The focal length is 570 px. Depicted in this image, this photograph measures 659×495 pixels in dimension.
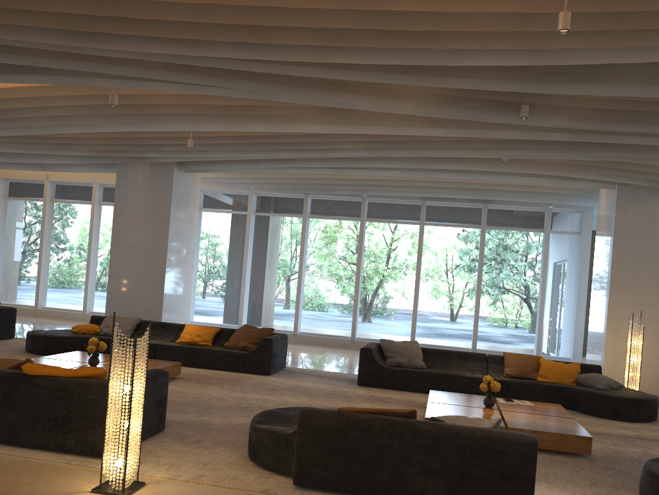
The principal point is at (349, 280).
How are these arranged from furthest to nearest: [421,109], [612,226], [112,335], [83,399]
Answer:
[612,226] → [421,109] → [83,399] → [112,335]

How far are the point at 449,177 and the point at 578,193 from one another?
3.20 m

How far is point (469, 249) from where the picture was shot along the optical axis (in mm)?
13015

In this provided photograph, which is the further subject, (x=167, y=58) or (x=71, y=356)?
(x=71, y=356)

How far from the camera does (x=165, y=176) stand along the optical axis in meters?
11.4

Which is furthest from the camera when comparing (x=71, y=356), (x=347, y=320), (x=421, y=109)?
(x=347, y=320)

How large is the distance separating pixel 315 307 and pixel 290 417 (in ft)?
28.7

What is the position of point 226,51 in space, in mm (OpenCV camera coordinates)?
(-1139, -2112, 5281)

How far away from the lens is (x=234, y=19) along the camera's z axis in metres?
4.93

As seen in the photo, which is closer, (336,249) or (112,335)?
(112,335)

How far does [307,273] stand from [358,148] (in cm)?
526

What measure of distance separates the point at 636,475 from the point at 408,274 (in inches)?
332

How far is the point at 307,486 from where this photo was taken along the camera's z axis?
4.07 metres

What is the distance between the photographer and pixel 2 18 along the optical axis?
512cm

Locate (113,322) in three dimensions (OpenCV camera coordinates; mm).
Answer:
(-1572, 280, 3808)

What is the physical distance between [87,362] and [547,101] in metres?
6.40

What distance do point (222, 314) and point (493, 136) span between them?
28.7 ft

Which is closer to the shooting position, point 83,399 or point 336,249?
point 83,399

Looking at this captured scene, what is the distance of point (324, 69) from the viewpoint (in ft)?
18.4

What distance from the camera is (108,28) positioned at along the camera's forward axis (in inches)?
202

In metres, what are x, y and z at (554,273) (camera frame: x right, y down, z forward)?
(4.56, -0.15, 12.70)

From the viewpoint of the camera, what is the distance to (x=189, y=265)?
1243cm

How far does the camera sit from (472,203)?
12857mm
